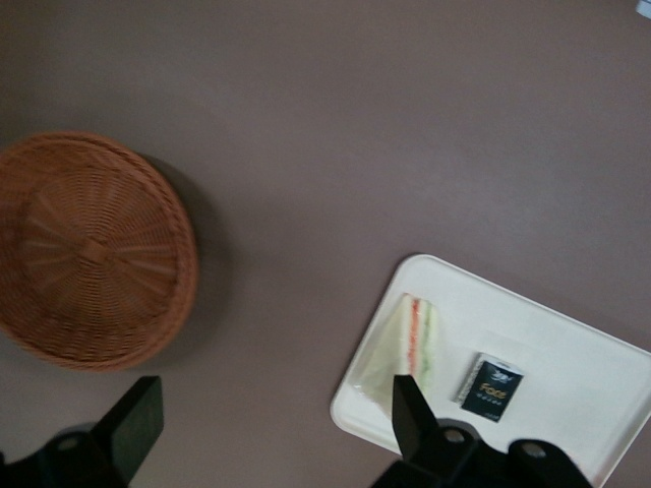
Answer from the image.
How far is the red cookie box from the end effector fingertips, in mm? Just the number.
Not visible
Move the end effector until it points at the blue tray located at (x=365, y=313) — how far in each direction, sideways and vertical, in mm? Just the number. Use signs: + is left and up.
Not in frame
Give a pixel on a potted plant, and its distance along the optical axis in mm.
Not in this picture
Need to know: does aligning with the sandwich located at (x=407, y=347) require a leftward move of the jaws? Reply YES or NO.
NO
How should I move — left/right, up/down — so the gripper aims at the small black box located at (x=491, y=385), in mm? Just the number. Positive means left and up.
-213, -165
